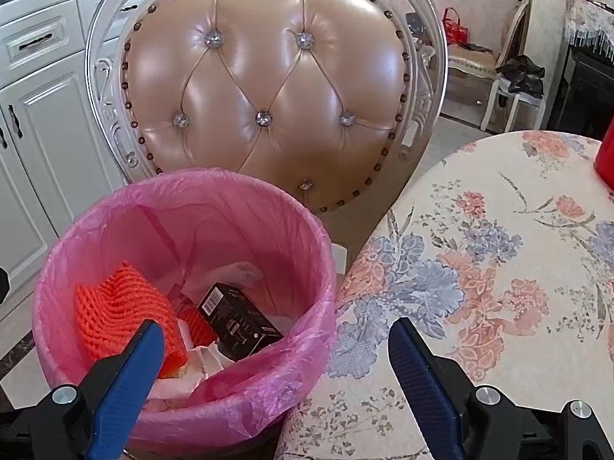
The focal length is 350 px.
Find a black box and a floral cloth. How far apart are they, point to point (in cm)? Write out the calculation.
Black box: pixel (243, 330), depth ≈ 32.3 cm
Floral cloth: pixel (558, 292), depth ≈ 25.7 cm
Gap in the image plane ≈ 30.9 cm
Depth gap = 32.3 − 25.7 = 6.6 cm
Straight-line distance = √(gap in the image plane² + depth gap²) = √(30.9² + 6.6²) = 31.6 cm
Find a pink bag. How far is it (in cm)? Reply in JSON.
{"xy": [183, 226], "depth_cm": 36.5}
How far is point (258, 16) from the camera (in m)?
0.405
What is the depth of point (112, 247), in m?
0.322
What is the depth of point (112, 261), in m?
0.326
